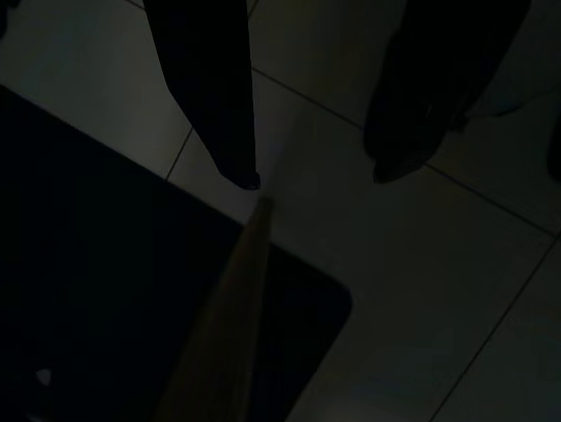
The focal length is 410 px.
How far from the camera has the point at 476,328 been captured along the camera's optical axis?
0.64 meters

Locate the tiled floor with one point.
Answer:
(448, 316)

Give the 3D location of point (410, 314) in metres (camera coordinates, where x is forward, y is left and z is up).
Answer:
(0.660, -0.214, -0.170)

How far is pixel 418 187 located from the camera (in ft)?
2.12

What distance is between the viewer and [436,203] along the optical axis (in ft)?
2.11

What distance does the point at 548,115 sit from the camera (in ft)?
2.00

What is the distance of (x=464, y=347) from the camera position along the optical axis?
64.9 cm

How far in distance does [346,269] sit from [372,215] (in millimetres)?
100

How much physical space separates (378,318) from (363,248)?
12.0cm

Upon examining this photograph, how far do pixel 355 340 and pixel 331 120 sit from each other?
367mm

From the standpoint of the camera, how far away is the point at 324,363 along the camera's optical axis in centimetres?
68.9

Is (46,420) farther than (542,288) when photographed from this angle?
Yes

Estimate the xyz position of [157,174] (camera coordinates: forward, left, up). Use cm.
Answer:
(72.5, 21.8, 6.5)

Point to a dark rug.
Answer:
(79, 285)

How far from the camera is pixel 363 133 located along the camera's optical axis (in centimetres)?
65.8

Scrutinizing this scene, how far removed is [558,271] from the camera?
0.62 m

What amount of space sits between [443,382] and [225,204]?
0.47 metres
